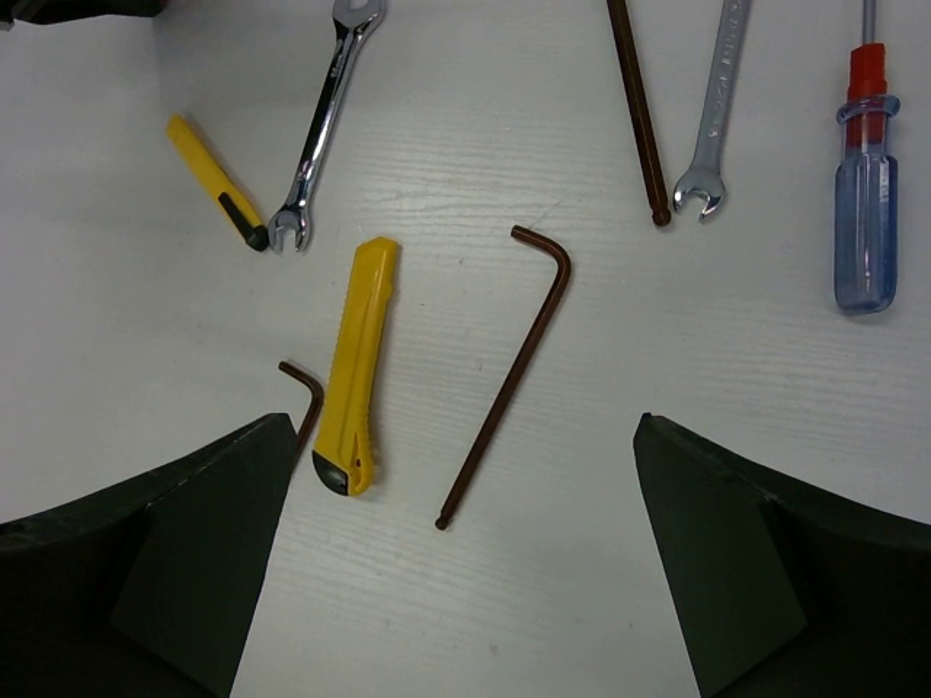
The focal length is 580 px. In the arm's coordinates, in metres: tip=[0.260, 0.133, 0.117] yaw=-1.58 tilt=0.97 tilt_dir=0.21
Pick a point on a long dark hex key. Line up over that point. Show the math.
Long dark hex key: at (514, 374)
Going straight down, the gripper lands at: (542, 411)
Error right in the image ≈ -0.012 m
Error up in the image ≈ 0.017 m
Image right, in the arm's axes = (cos(yaw), sin(yaw)) = (cos(-1.58), sin(-1.58)) = (-0.009, -1.000)
Image up, in the arm's axes = (-sin(yaw), cos(yaw)) = (1.000, -0.009)
Move = error right · image right + error up · image up = -0.012 · (-0.009, -1.000) + 0.017 · (1.000, -0.009) = (0.017, 0.012) m
Goal = tip + move = (0.260, 0.133) + (0.017, 0.012) = (0.277, 0.145) m
Length of the move = √(0.017² + 0.012²) = 0.021 m
Lined up already (within 0.02 m)? 0.021 ≥ 0.02, so no
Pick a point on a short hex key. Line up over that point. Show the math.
Short hex key: at (310, 418)
Going straight down, the gripper lands at: (542, 411)
Error right in the image ≈ -0.120 m
Error up in the image ≈ -0.004 m
Image right, in the arm's axes = (cos(yaw), sin(yaw)) = (cos(-1.58), sin(-1.58)) = (-0.009, -1.000)
Image up, in the arm's axes = (-sin(yaw), cos(yaw)) = (1.000, -0.009)
Move = error right · image right + error up · image up = -0.120 · (-0.009, -1.000) + (-0.004) · (1.000, -0.009) = (-0.003, 0.120) m
Goal = tip + move = (0.260, 0.133) + (-0.003, 0.120) = (0.257, 0.253) m
Length of the move = √((-0.003)² + 0.120²) = 0.120 m
Lined up already (within 0.02 m)? 0.120 ≥ 0.02, so no
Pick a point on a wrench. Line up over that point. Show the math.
Wrench: at (313, 131)
Going straight down, the gripper lands at: (542, 411)
Error right in the image ≈ -0.118 m
Error up in the image ≈ 0.146 m
Image right, in the arm's axes = (cos(yaw), sin(yaw)) = (cos(-1.58), sin(-1.58)) = (-0.009, -1.000)
Image up, in the arm's axes = (-sin(yaw), cos(yaw)) = (1.000, -0.009)
Move = error right · image right + error up · image up = -0.118 · (-0.009, -1.000) + 0.146 · (1.000, -0.009) = (0.147, 0.117) m
Goal = tip + move = (0.260, 0.133) + (0.147, 0.117) = (0.407, 0.250) m
Length of the move = √(0.147² + 0.117²) = 0.188 m
Lined up already (within 0.02 m)? 0.188 ≥ 0.02, so no
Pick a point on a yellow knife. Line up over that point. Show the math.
Yellow knife: at (357, 364)
Going straight down, the gripper lands at: (542, 411)
Error right in the image ≈ -0.088 m
Error up in the image ≈ 0.022 m
Image right, in the arm's axes = (cos(yaw), sin(yaw)) = (cos(-1.58), sin(-1.58)) = (-0.009, -1.000)
Image up, in the arm's axes = (-sin(yaw), cos(yaw)) = (1.000, -0.009)
Move = error right · image right + error up · image up = -0.088 · (-0.009, -1.000) + 0.022 · (1.000, -0.009) = (0.023, 0.088) m
Goal = tip + move = (0.260, 0.133) + (0.023, 0.088) = (0.283, 0.221) m
Length of the move = √(0.023² + 0.088²) = 0.091 m
Lined up already (within 0.02 m)? 0.091 ≥ 0.02, so no
